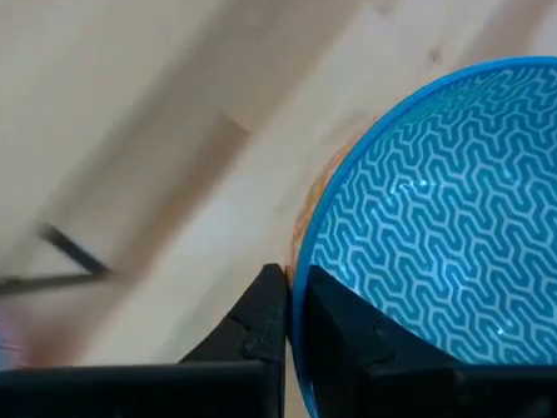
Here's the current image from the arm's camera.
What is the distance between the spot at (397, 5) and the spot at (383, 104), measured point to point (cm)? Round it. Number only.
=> 9
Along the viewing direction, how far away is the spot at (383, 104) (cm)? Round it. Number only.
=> 34
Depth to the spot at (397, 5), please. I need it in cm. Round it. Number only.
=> 35
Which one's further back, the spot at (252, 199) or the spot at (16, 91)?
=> spot at (252, 199)
